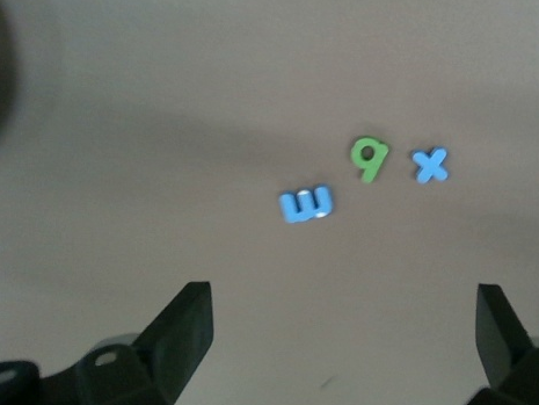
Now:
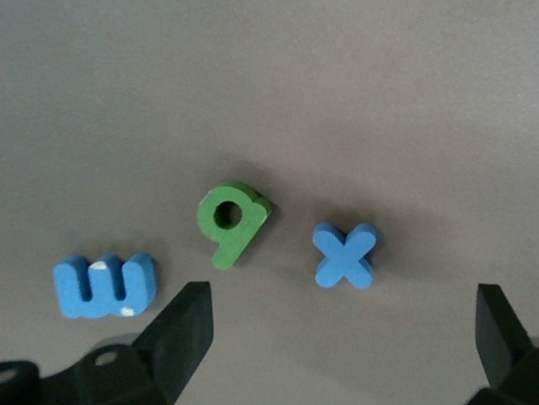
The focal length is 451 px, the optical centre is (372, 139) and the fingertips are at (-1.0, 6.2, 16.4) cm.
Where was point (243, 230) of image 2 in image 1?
[376, 159]
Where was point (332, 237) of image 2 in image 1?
[422, 155]
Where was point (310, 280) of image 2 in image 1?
[413, 181]
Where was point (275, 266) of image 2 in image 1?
[394, 177]
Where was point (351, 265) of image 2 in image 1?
[435, 169]
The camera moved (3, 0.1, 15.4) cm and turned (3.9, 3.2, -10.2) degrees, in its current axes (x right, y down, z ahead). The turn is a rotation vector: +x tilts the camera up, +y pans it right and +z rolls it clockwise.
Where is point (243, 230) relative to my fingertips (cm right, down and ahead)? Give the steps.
In image 1: (376, 159)
Lens distortion: small
Without the rotation = (376, 159) rotated by (-3.9, -3.2, 10.2) degrees = (345, 188)
Shift in x = 345 - 243 = 102 px
Pixels from centre = 345 - 372 = -27 px
Depth = (focal length * move right - pixels from centre * move ahead) / shift = (451 * 3 - (-27) * 15.4) / 102 = (1353 - (-415.8)) / 102 = 1768.8 / 102 = 17.3 cm
Right of the camera = (x - centre x) * depth / focal length = (243 - 372) * 17.3 / 451 = -4.9 cm
Down from the camera = (y - centre y) * depth / focal length = (230 - 139) * 17.3 / 451 = 3.5 cm
Offset = (right, down, depth) - fingertips = (-4.9, 3.5, 17.3) - (-1.0, 6.2, 16.4) = (-3.9, -2.7, 0.9) cm
Between the fingers? no
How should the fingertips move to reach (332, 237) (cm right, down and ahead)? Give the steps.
In image 1: (422, 155)
Lens distortion: small
Without the rotation = (422, 155) rotated by (-3.9, -3.2, 10.2) degrees = (391, 192)
Shift in x = 391 - 332 = 59 px
Pixels from centre = 391 - 372 = 19 px
Depth = (focal length * move right - pixels from centre * move ahead) / shift = (451 * 3 - 19 * 15.4) / 59 = (1353 - 292.6) / 59 = 1060.4 / 59 = 18.0 cm
Right of the camera = (x - centre x) * depth / focal length = (332 - 372) * 18.0 / 451 = -1.6 cm
Down from the camera = (y - centre y) * depth / focal length = (237 - 139) * 18.0 / 451 = 3.9 cm
Offset = (right, down, depth) - fingertips = (-1.6, 3.9, 18.0) - (-1.0, 6.2, 16.4) = (-0.6, -2.3, 1.6) cm
Between the fingers? no
